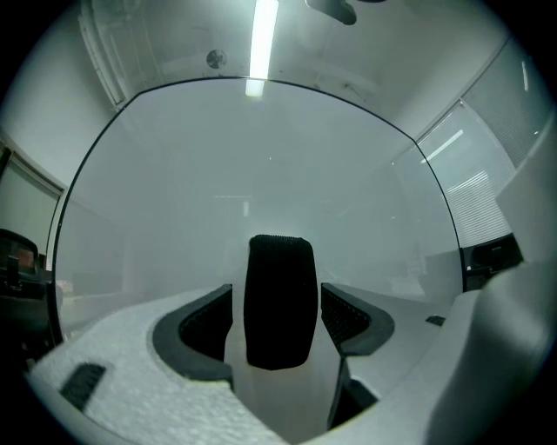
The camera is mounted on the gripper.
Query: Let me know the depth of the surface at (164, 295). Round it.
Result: The surface at (164, 295) sits about 0.11 metres away.
